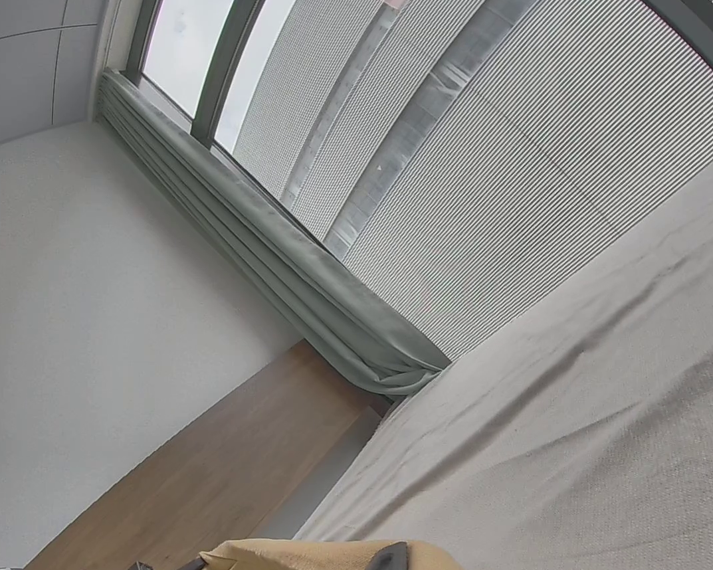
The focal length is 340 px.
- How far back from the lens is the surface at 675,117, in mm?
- About 656 mm from the camera.
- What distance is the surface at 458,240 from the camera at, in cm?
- About 110.8 cm from the camera.
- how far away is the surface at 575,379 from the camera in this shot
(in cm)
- Looks like 36.2 cm.
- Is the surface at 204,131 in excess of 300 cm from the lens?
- no
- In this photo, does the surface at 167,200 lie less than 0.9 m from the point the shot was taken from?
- no
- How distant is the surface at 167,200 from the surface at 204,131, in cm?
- roughly 39.2 cm
